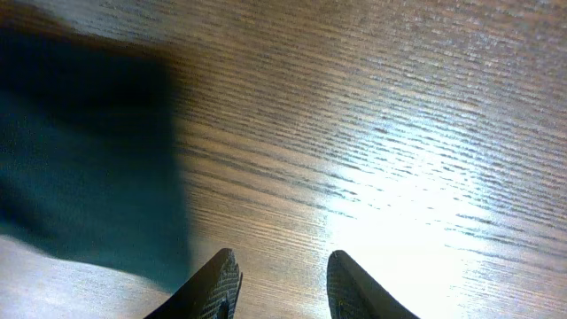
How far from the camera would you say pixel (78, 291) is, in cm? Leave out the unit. 22.4
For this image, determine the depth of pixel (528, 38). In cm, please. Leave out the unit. 9.0
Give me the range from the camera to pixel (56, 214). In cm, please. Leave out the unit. 16.9
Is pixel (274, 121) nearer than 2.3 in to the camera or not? no
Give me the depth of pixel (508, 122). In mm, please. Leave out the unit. 105
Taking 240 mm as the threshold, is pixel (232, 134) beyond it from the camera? no
